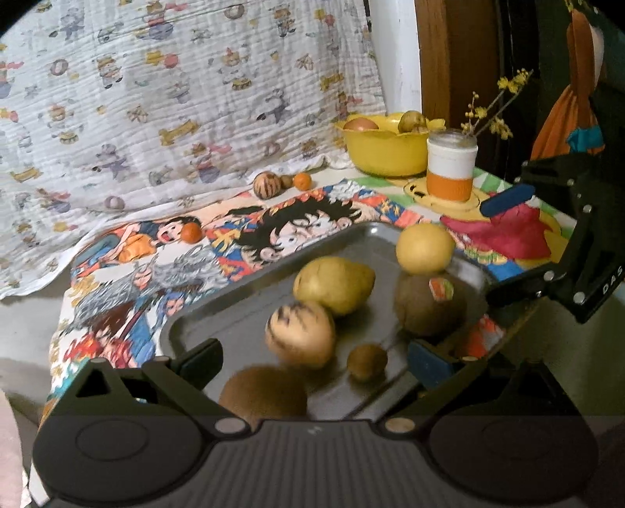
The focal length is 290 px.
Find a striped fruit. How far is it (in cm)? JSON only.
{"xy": [300, 335], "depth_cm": 20.0}
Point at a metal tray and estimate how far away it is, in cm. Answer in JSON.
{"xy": [242, 309], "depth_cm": 28.8}
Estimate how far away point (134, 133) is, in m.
0.364
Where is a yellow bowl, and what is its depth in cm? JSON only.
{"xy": [385, 151], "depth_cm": 45.3}
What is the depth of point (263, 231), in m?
0.409
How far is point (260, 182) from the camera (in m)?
0.479
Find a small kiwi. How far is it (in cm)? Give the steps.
Pixel: (367, 362)
Endpoints: (348, 370), (386, 352)
Size in the image = √((386 - 348)² + (370 - 352)²) = 42 px
Physical size ≈ 3.1 cm
Distance from the camera = focal length × physical size / size in the image = 290 × 3.1 / 42 = 21.4 cm
